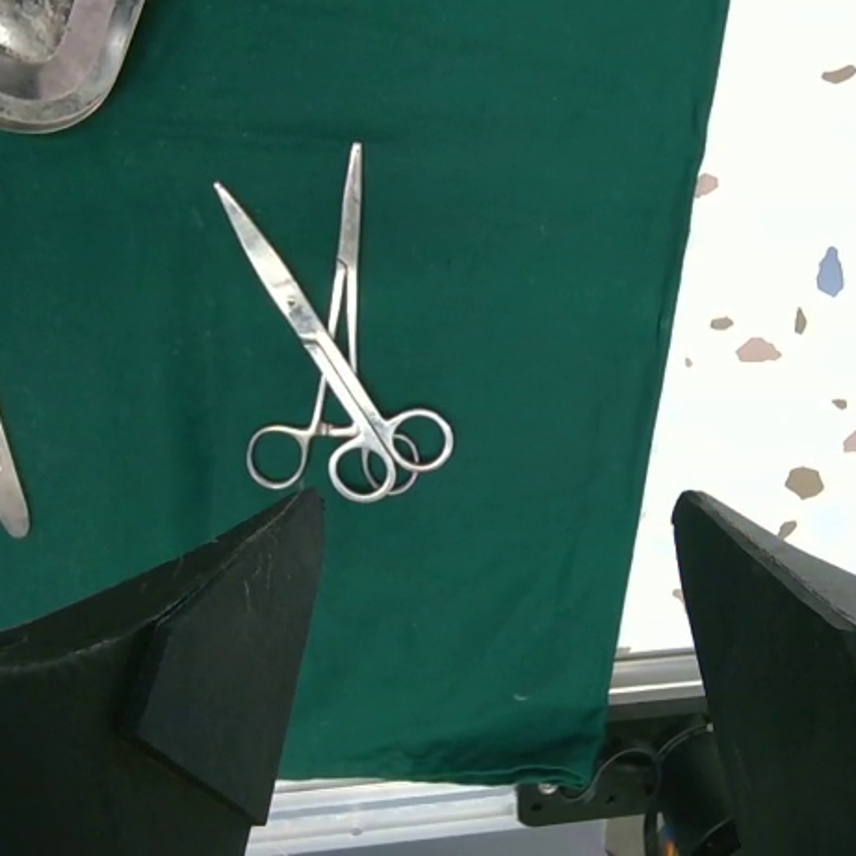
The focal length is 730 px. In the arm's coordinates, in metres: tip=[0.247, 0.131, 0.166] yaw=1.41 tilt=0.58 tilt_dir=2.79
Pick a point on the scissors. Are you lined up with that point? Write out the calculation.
Scissors: pixel (372, 433)
Going straight down, the gripper lands at: (454, 348)
Offset right in the image ≈ -0.035 m
Offset up in the image ≈ -0.035 m
Image right, in the arm's axes = (cos(yaw), sin(yaw)) = (cos(1.41), sin(1.41)) = (0.160, 0.987)
Image up, in the arm's axes = (-sin(yaw), cos(yaw)) = (-0.987, 0.160)
Move = offset right * image right + offset up * image up = -0.035 * (0.160, 0.987) + (-0.035) * (-0.987, 0.160) = (0.029, -0.040) m
Goal = tip + move = (0.247, 0.131) + (0.029, -0.040) = (0.276, 0.091) m
Distance to move = sqrt(0.029^2 + (-0.040)^2) = 0.049 m
Lined up (within 0.02 m)? 0.049 >= 0.02, so no
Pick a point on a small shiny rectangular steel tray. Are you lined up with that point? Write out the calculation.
Small shiny rectangular steel tray: pixel (17, 47)
Going straight down, the gripper lands at: (454, 348)
Offset right in the image ≈ -0.141 m
Offset up in the image ≈ 0.107 m
Image right, in the arm's axes = (cos(yaw), sin(yaw)) = (cos(1.41), sin(1.41)) = (0.160, 0.987)
Image up, in the arm's axes = (-sin(yaw), cos(yaw)) = (-0.987, 0.160)
Move = offset right * image right + offset up * image up = -0.141 * (0.160, 0.987) + 0.107 * (-0.987, 0.160) = (-0.128, -0.122) m
Goal = tip + move = (0.247, 0.131) + (-0.128, -0.122) = (0.119, 0.009) m
Distance to move = sqrt((-0.128)^2 + (-0.122)^2) = 0.177 m
Lined up (within 0.02 m)? 0.177 >= 0.02, so no
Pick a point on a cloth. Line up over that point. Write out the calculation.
Cloth: pixel (524, 103)
Going straight down, the gripper lands at: (454, 348)
Offset right in the image ≈ 0.027 m
Offset up in the image ≈ 0.092 m
Image right, in the arm's axes = (cos(yaw), sin(yaw)) = (cos(1.41), sin(1.41)) = (0.160, 0.987)
Image up, in the arm's axes = (-sin(yaw), cos(yaw)) = (-0.987, 0.160)
Move = offset right * image right + offset up * image up = 0.027 * (0.160, 0.987) + 0.092 * (-0.987, 0.160) = (-0.086, 0.041) m
Goal = tip + move = (0.247, 0.131) + (-0.086, 0.041) = (0.161, 0.172) m
Distance to move = sqrt((-0.086)^2 + 0.041^2) = 0.095 m
Already lined up (within 0.02 m)? 0.095 >= 0.02, so no
